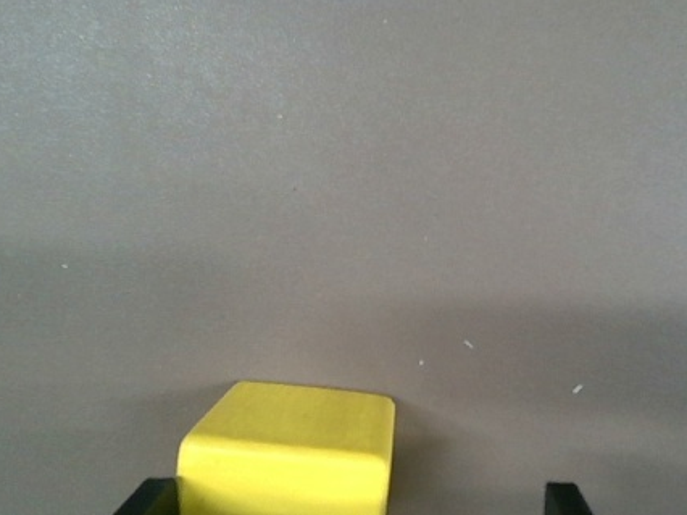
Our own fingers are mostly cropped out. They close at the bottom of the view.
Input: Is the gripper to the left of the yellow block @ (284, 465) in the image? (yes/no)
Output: no
